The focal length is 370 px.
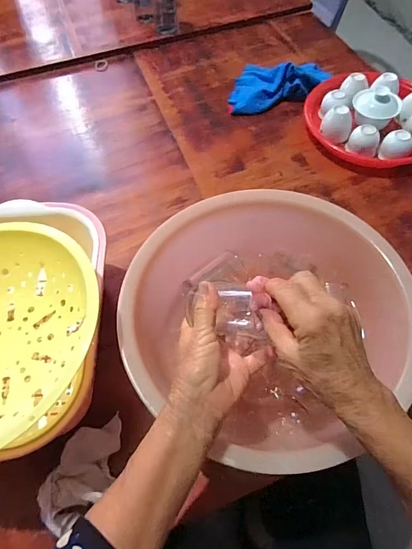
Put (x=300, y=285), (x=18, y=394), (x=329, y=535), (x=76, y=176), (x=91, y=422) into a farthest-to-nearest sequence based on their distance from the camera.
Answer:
1. (x=76, y=176)
2. (x=329, y=535)
3. (x=91, y=422)
4. (x=18, y=394)
5. (x=300, y=285)

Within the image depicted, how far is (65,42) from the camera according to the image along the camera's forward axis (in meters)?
0.891

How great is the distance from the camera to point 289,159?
2.209 ft

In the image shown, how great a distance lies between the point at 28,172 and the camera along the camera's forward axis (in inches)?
27.16

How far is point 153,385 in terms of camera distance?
376mm

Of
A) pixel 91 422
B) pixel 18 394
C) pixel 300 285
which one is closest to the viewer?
pixel 300 285

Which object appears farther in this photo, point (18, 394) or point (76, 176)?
point (76, 176)

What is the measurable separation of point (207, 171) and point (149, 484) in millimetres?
513

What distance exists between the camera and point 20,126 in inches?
29.27

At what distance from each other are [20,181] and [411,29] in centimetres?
184.5

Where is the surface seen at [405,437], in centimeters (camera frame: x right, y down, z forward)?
(14.3, 11.7, 26.3)

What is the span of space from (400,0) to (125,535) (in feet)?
7.155

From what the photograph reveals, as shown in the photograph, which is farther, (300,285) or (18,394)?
(18,394)

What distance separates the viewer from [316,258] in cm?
52.1

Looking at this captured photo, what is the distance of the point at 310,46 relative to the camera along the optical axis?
33.18 inches

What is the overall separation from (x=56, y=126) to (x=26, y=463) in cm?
60.0

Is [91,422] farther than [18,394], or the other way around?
[91,422]

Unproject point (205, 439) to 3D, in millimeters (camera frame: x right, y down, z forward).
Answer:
(0, 138, 309)

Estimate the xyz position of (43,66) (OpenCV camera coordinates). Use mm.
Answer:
(-372, -475, 867)

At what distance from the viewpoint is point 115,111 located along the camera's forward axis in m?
0.757

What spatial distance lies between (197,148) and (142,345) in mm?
422

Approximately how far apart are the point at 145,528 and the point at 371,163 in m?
0.631

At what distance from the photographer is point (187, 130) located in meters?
0.716
